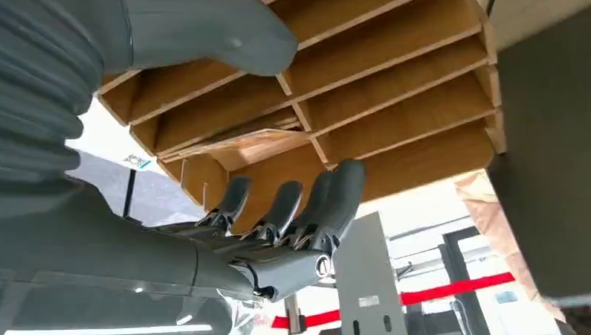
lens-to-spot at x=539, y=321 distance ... 9.6 feet.
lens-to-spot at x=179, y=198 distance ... 6.6 feet.
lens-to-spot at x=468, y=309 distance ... 9.3 feet.
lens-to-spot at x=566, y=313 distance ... 2.1 feet.
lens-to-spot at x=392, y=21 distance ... 0.6 feet.
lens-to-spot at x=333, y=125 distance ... 0.6 feet.
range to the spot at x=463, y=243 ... 10.5 feet.
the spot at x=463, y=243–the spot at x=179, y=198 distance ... 9.0 feet.
